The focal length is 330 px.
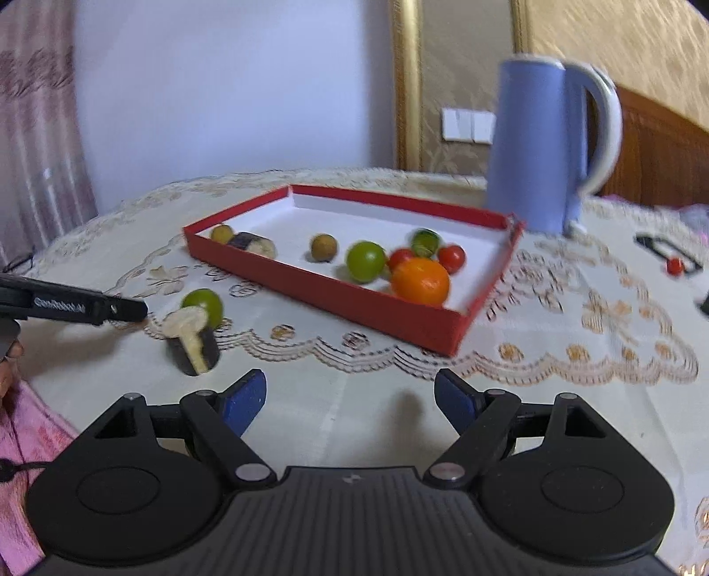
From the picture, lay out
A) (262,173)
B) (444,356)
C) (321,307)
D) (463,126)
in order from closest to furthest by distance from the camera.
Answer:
1. (444,356)
2. (321,307)
3. (262,173)
4. (463,126)

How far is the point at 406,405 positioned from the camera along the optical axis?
17.1cm

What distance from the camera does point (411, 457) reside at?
14.3 cm

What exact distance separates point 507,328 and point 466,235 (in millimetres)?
148

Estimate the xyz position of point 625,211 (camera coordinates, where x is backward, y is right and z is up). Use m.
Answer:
(-0.478, 0.553, 0.167)

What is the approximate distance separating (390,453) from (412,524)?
0.364ft

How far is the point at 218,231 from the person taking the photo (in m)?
0.344

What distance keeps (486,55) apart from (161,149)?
1.090 meters

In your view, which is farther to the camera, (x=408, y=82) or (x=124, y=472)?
(x=408, y=82)

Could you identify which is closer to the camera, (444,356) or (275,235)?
(444,356)

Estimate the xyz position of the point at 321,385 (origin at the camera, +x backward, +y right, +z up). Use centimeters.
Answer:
(-18.8, -1.7, -5.2)

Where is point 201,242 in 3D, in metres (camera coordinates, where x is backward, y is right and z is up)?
(-0.316, -0.154, 0.054)

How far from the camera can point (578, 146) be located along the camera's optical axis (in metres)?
0.304

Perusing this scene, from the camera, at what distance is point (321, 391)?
18.3cm

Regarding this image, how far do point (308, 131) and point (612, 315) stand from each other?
945 mm

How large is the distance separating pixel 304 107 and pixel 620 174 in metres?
1.018

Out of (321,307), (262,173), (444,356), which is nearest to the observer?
(444,356)

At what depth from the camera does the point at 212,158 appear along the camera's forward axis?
38.40 inches

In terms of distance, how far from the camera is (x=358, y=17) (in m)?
0.727

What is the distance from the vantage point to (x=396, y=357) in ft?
0.672

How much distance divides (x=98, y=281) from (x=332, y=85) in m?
0.844

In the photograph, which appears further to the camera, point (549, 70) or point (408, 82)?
point (408, 82)

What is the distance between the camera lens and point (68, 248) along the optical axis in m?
0.445
